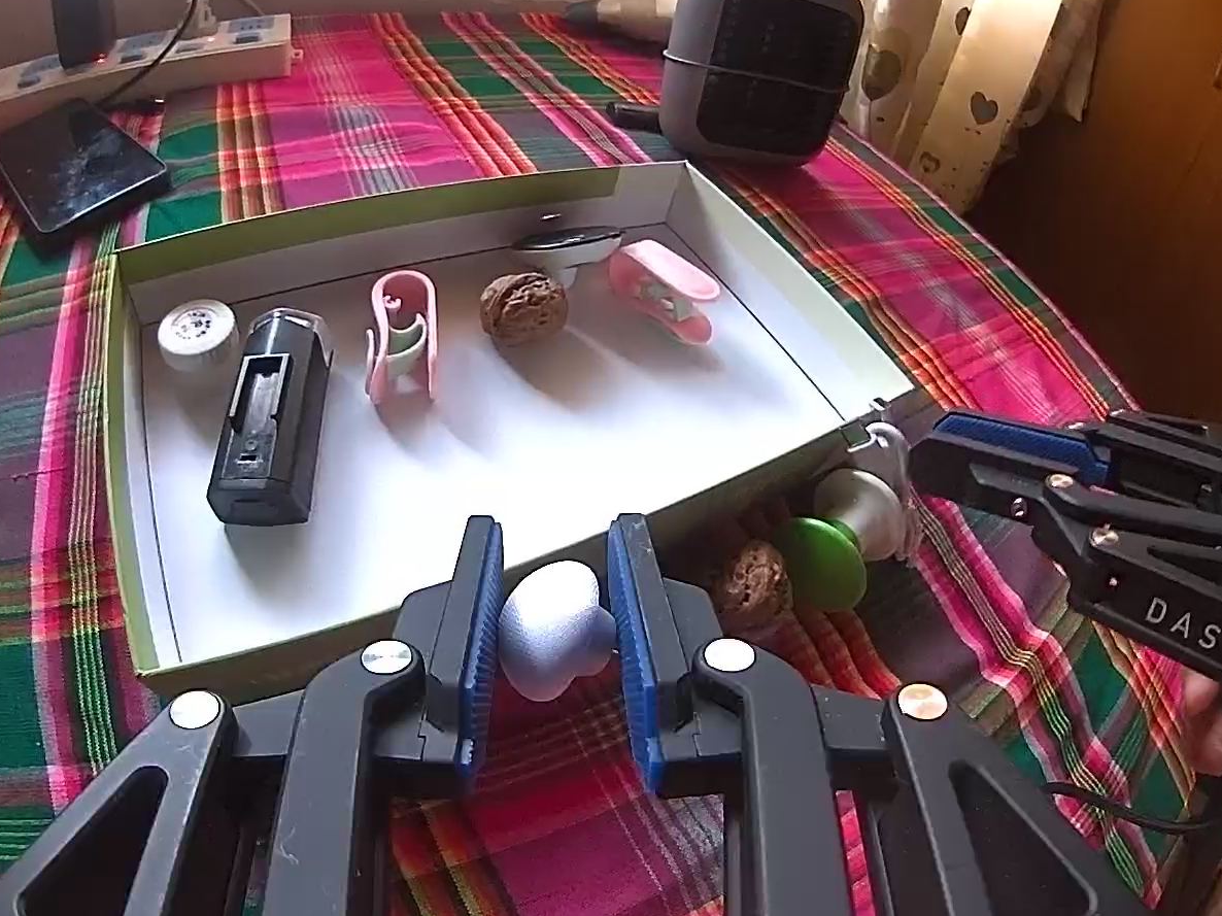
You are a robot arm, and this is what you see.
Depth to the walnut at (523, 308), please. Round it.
Around 21cm.
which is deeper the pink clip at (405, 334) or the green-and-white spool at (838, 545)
Probably the pink clip.
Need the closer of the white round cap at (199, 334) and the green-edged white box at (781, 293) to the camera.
Closer: the white round cap
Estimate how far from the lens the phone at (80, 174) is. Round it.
24cm, roughly.
